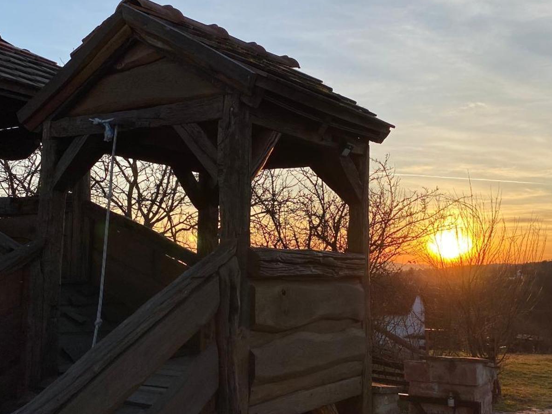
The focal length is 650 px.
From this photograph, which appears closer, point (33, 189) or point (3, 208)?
point (3, 208)

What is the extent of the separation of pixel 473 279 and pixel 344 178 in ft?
41.8

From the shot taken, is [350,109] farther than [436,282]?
No

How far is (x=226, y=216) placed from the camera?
429 centimetres

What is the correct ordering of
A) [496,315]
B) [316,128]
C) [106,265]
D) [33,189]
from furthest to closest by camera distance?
[33,189] → [496,315] → [106,265] → [316,128]

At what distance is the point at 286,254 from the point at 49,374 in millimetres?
1975

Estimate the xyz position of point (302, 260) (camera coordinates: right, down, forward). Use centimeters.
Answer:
(20, 39, 478)

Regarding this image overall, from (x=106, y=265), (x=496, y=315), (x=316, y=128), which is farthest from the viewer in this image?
(x=496, y=315)

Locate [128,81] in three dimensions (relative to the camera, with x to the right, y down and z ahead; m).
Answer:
(-1.11, -0.95, 5.10)

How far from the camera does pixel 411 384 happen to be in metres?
7.04

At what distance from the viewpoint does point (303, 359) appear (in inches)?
191

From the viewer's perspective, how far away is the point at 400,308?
18.5 m

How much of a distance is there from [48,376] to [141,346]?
6.01 feet

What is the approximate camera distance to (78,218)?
22.6 feet

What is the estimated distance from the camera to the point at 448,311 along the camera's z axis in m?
18.6

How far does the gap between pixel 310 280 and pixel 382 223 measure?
1320cm

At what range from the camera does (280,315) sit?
4580 mm

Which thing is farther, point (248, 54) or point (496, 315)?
point (496, 315)

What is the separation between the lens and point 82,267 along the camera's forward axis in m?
6.81

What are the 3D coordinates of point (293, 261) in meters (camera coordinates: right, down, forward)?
(0.13, 0.39, 4.69)

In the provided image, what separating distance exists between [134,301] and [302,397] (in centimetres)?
222

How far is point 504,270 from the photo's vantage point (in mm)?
17836

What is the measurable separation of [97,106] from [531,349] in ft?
127
